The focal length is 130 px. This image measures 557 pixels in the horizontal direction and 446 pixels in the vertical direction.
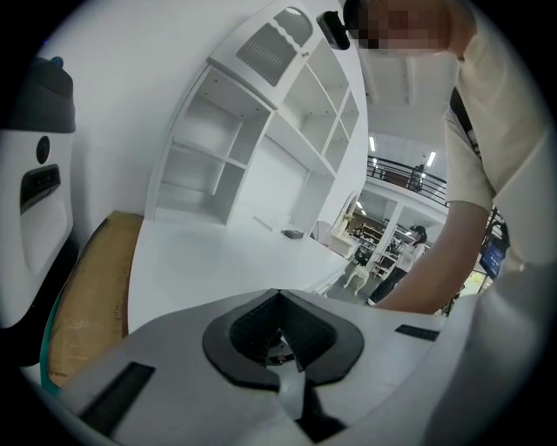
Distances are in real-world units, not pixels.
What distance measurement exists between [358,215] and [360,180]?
387.2cm

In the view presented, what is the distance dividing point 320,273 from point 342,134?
97.7cm

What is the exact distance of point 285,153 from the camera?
32.94 inches

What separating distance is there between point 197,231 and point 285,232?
514 millimetres

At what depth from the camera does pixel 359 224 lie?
211.67 inches

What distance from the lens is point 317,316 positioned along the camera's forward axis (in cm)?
6.1

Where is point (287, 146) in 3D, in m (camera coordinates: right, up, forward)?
(0.060, 0.479, 0.751)

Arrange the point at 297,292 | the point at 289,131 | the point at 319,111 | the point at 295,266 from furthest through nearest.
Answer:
the point at 319,111 > the point at 289,131 > the point at 295,266 > the point at 297,292

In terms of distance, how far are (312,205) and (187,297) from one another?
39.77 inches

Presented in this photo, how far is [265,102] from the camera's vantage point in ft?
1.234

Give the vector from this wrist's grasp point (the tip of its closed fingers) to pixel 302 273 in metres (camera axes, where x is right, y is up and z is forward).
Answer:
(0.075, -0.116, 0.315)

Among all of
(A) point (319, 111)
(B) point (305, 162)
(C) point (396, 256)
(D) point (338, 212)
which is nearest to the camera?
(A) point (319, 111)

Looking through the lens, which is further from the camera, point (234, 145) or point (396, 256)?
point (396, 256)

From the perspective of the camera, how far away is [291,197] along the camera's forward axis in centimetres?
107.9

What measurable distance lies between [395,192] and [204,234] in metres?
4.982

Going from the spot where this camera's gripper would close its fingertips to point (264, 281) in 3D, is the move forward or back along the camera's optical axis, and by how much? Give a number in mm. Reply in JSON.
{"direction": "forward", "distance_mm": 196}

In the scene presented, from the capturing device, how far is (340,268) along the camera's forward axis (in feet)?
2.157

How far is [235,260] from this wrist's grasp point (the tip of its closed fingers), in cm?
26.8

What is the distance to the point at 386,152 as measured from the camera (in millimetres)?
3989

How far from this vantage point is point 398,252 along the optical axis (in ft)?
10.689

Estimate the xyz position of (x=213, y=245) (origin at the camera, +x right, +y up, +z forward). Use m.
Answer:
(-0.188, -0.064, 0.360)

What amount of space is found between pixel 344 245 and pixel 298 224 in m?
1.097

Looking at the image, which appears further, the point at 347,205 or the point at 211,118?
the point at 347,205

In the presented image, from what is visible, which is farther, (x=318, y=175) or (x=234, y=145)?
(x=318, y=175)

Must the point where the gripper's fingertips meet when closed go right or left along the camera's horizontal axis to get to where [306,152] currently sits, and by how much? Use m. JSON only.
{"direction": "right", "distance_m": 0.163}

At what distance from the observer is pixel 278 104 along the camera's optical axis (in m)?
0.392

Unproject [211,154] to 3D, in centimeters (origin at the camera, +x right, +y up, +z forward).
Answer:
(-21.0, 21.6, 35.8)
